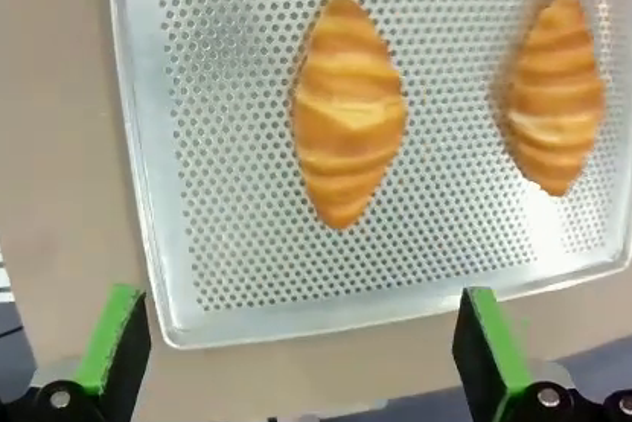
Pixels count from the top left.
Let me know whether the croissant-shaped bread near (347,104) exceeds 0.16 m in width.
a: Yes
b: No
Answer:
b: No
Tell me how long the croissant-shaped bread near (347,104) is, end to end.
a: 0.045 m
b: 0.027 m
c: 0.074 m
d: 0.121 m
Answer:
d: 0.121 m
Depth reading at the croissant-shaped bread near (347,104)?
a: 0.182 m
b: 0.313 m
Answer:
b: 0.313 m
